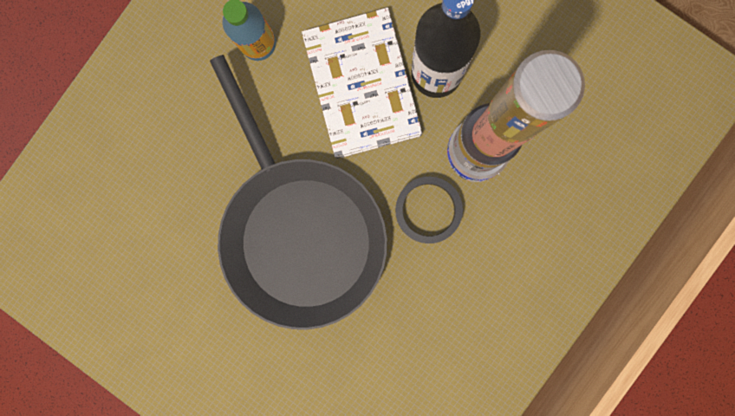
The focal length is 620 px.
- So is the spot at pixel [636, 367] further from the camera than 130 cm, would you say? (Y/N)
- N.
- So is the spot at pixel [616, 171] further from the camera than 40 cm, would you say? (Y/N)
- Y.
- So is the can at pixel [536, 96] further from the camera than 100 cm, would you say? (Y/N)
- N.
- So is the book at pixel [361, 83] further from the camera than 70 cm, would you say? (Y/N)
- Y.
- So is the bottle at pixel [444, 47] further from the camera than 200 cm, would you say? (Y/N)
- N.
